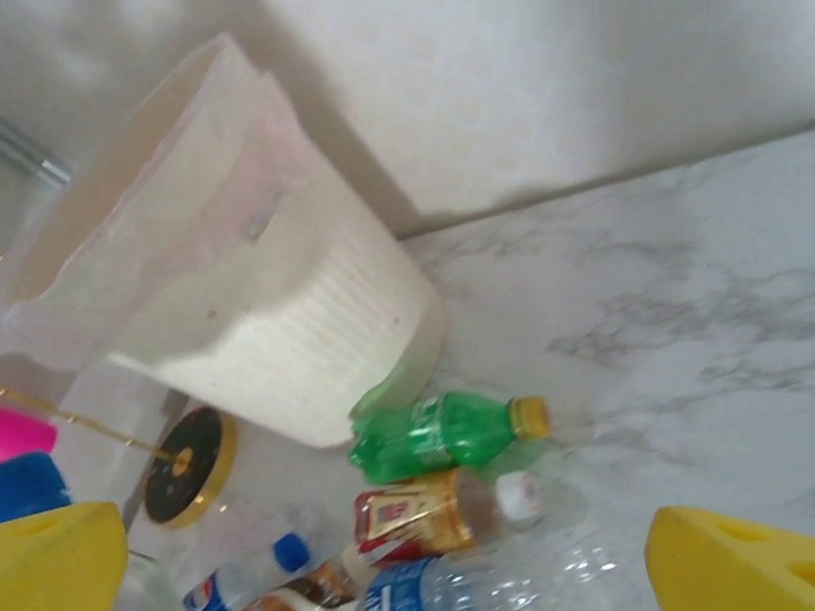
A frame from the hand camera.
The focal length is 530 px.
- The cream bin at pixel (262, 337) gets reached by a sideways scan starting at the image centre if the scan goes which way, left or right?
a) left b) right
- a
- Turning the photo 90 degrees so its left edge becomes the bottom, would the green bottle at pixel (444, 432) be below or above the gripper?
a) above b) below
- a
